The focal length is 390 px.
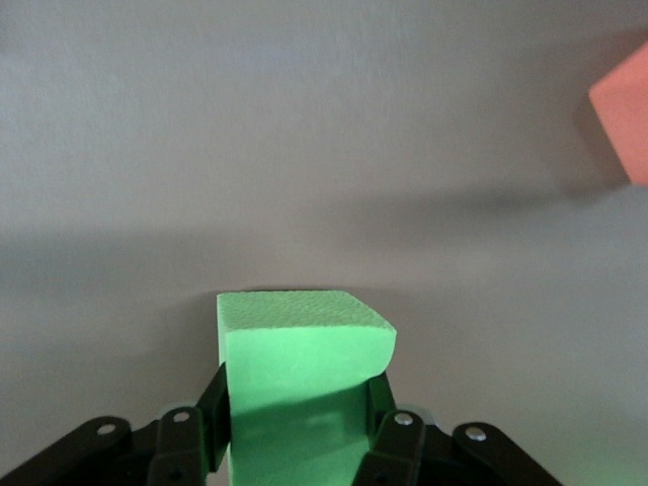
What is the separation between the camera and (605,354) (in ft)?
0.80

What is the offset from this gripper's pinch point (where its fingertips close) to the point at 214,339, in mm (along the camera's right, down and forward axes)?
(-47, -15, 35)

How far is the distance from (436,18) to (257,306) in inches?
6.12

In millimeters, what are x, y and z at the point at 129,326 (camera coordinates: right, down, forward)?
(-97, 39, 190)

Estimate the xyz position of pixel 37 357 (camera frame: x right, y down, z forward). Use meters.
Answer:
(-0.139, 0.053, 0.186)

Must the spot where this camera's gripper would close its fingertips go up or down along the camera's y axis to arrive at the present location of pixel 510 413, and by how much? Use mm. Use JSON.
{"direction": "down", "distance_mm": 41}

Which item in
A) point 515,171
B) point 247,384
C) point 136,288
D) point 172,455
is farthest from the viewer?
point 515,171

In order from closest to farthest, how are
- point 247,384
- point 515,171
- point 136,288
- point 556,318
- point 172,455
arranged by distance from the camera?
point 172,455 < point 247,384 < point 136,288 < point 515,171 < point 556,318

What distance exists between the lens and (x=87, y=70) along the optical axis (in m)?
0.16

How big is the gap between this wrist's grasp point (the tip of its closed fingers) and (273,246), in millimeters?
71

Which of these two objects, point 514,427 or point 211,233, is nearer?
point 211,233

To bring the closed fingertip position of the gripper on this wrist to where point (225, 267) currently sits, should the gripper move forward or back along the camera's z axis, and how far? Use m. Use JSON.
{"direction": "forward", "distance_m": 0.028}

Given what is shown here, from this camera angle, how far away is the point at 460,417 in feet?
0.77

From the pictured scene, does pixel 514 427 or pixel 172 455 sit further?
pixel 514 427

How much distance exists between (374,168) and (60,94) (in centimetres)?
14.1

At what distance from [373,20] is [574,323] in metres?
0.21

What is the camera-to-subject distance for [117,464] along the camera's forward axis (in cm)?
10.2

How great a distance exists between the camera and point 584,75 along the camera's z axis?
20.2 cm

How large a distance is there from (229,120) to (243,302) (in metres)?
0.08

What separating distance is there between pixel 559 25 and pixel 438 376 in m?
0.20

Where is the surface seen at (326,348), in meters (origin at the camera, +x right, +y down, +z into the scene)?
(0.000, 0.033, 0.126)

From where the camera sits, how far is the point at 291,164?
18.7 cm

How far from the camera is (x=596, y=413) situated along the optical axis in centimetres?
25.4

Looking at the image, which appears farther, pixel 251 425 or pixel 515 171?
pixel 515 171

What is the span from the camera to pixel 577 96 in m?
0.20

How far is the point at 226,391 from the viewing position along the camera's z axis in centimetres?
13.5

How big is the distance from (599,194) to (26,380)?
1.031 feet
